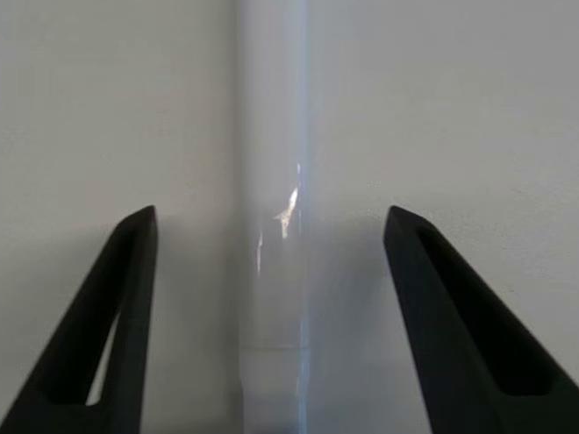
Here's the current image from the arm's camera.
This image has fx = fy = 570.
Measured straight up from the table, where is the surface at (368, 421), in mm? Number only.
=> 0
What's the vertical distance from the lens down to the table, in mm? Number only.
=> 144
